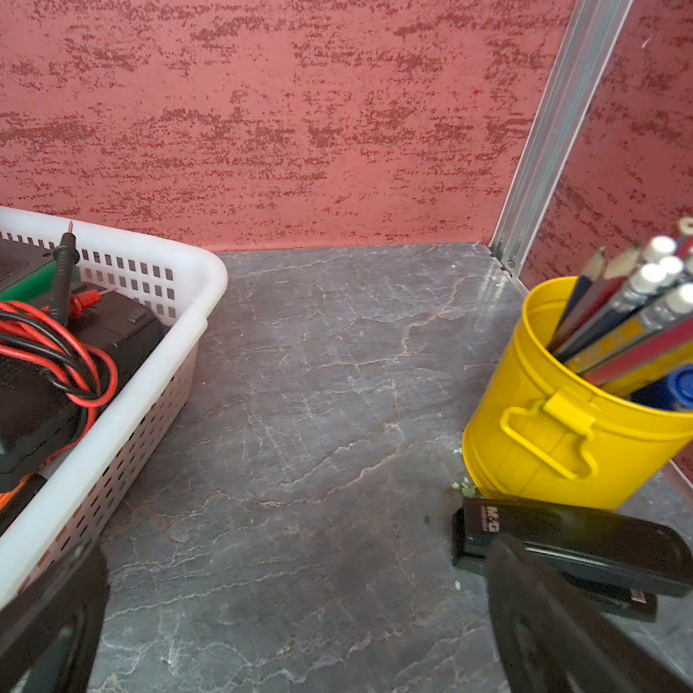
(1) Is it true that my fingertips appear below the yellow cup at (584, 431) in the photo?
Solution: Yes.
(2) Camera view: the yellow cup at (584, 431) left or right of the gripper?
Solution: Right.
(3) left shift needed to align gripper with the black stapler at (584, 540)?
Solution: No.
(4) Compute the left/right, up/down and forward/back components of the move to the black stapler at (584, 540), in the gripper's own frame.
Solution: Right by 145 mm, down by 82 mm, forward by 70 mm.
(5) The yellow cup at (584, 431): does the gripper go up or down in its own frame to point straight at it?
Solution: Down.
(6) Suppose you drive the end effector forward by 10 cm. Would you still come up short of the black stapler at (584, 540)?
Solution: No.
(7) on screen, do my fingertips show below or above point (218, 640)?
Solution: Above.
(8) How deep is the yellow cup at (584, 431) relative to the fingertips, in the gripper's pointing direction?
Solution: 76 mm.
